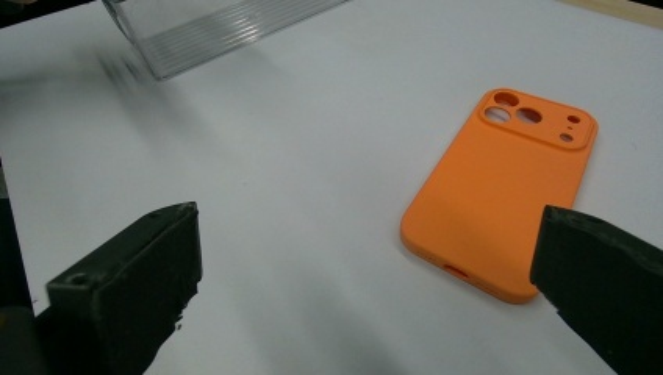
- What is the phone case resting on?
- A white tabletop.
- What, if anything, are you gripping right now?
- Nothing; the jaws are open.
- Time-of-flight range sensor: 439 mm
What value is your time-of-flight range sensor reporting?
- 439 mm
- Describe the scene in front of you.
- My two dark gripper jaws are open over a white surface. An orange phone case with camera cutouts lies on the right, its outer back facing up. Part of a clear, ridged plastic container is visible at the top left.
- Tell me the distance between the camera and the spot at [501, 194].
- It's roughly 192 millimetres from the lens.
